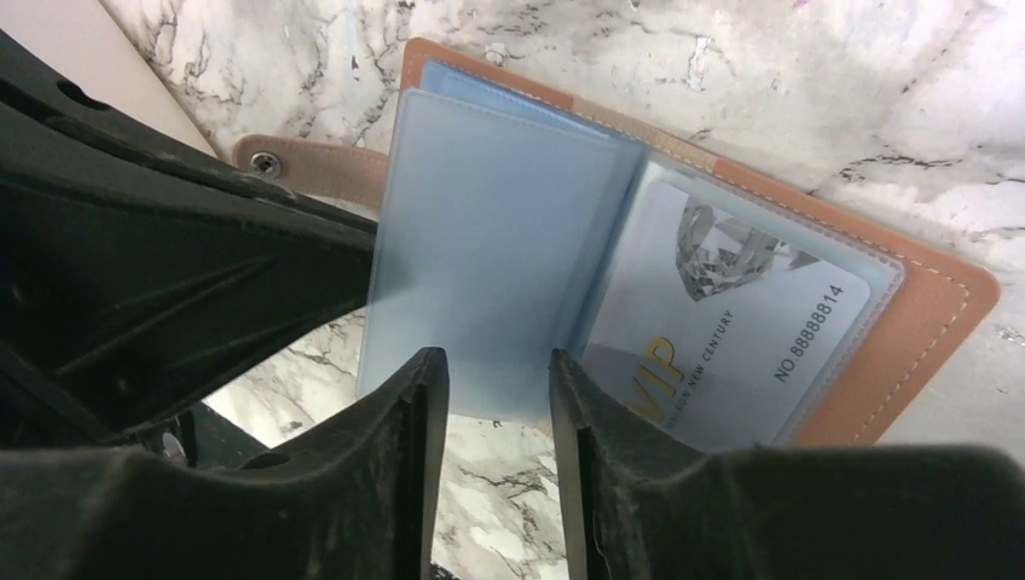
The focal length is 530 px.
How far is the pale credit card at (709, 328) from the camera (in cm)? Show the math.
Actual size: about 5.5 cm
Endpoints: (609, 279), (816, 380)
Apparent size = sqrt((816 - 609)^2 + (380 - 279)^2) = 230 px
Depth = focal length * actual size / apparent size = 530 * 5.5 / 230 = 12.7 cm
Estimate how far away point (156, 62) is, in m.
0.257
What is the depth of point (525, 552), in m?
0.204
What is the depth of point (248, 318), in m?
0.132
